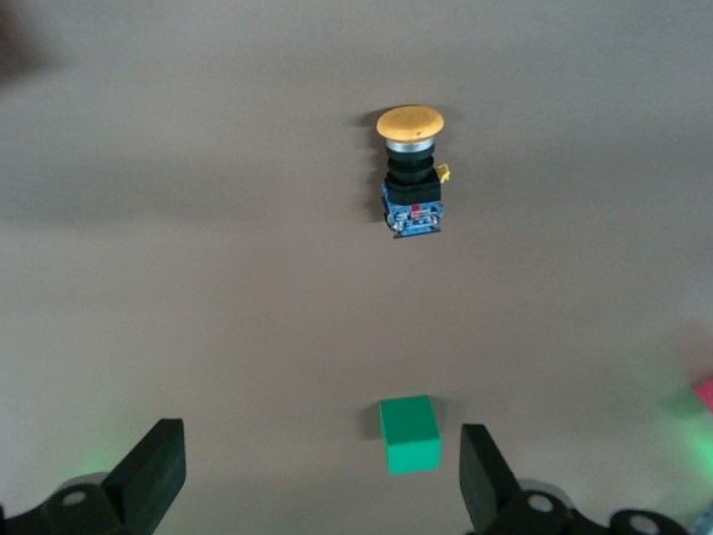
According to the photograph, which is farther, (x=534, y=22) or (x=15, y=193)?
(x=15, y=193)

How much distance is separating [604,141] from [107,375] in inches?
16.98

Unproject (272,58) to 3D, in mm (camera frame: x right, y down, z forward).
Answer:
(-48, -119, 266)

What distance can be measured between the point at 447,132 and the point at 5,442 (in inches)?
19.13

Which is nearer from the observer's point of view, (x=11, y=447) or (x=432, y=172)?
(x=432, y=172)

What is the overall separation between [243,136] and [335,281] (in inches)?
5.14

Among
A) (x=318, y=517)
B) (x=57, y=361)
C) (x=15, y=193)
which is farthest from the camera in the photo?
(x=318, y=517)

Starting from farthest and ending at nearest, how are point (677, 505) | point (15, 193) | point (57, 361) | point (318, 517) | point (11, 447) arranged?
1. point (677, 505)
2. point (318, 517)
3. point (11, 447)
4. point (57, 361)
5. point (15, 193)

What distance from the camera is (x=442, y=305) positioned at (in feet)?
1.29

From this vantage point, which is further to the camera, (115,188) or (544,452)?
(544,452)

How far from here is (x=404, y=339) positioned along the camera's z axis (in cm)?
41.1

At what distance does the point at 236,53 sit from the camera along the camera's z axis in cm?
26.3

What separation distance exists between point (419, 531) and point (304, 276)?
464mm

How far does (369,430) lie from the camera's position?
0.48 m

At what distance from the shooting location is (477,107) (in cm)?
29.6

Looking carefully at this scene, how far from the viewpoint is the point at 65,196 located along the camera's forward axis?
30.1cm

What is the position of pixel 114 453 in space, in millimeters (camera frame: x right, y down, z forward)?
(-244, 187, 465)

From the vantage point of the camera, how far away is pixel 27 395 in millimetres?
403

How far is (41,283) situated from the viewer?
0.34 metres

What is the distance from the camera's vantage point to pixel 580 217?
0.35m

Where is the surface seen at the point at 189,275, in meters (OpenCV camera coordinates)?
(-0.124, 0.006, 0.348)

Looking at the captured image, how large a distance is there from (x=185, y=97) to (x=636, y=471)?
662mm
